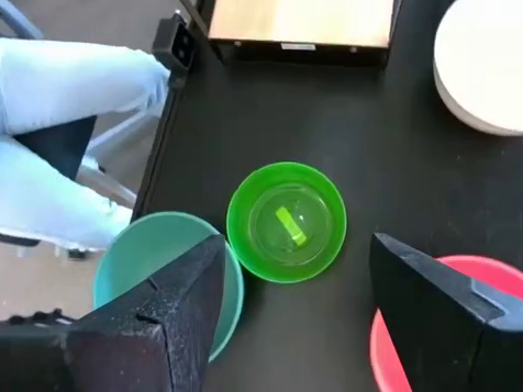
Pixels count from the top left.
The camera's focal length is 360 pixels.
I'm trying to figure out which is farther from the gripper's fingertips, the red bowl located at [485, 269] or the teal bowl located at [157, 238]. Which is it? the teal bowl
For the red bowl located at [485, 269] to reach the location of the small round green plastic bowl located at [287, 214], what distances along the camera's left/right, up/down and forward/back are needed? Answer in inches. 6.2 inches to the left, then 1.5 inches up, then 4.1 inches forward
